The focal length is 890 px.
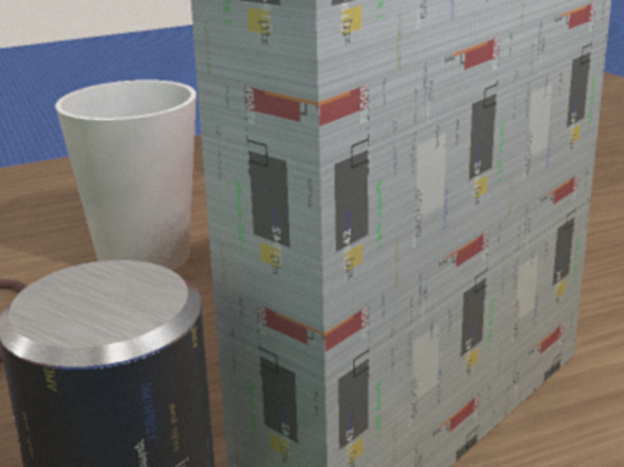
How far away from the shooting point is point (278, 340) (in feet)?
1.02

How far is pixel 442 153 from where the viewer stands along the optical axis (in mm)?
322

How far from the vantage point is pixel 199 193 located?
2.275 ft

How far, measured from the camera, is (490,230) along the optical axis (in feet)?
1.20

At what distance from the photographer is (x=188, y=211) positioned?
572 mm

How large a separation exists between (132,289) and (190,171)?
27.3 centimetres

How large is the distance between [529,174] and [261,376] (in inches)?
5.70

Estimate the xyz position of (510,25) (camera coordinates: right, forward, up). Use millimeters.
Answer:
(74, 335, 78)

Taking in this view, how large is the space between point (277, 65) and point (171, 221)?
0.988 feet

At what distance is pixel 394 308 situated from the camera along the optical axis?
32.5 centimetres

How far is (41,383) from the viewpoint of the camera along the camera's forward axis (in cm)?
26.5

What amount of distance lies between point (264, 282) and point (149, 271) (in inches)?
1.57

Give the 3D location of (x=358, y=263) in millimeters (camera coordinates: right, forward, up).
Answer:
(15, 299, -10)

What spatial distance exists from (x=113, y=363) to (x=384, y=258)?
10.2 centimetres

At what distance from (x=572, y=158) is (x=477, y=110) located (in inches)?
3.75

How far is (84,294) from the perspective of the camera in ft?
0.95

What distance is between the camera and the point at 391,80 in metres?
0.29

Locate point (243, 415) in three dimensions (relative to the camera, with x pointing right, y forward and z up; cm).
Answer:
(-2.6, 34.2, -7.0)
